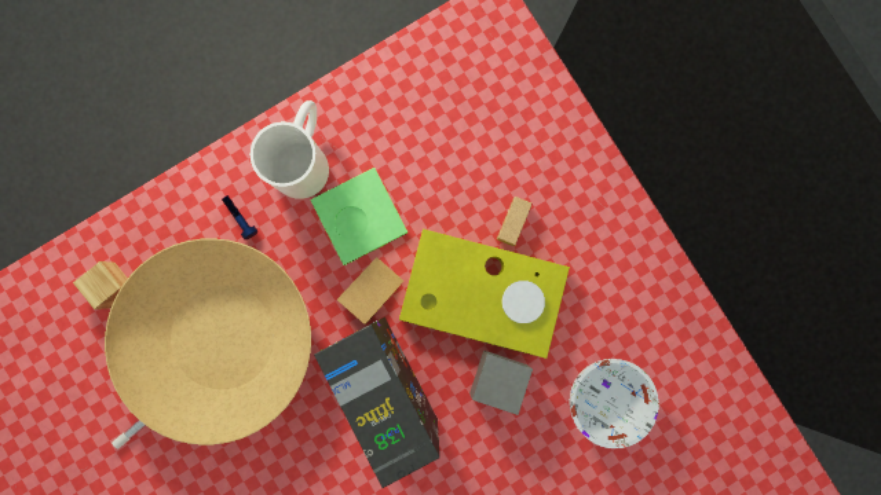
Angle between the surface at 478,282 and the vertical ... 90°
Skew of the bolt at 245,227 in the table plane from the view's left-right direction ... 55°
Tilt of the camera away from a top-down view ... 4°
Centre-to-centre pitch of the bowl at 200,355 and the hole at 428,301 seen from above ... 0.24 m
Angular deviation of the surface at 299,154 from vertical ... 90°
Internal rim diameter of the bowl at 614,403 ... 0.09 m
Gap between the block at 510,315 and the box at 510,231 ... 0.01 m
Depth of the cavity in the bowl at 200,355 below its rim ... 0.05 m
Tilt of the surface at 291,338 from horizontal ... 39°
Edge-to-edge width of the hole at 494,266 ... 0.02 m
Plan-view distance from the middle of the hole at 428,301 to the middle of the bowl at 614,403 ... 0.23 m
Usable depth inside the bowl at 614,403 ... 0.04 m
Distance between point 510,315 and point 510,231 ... 0.10 m
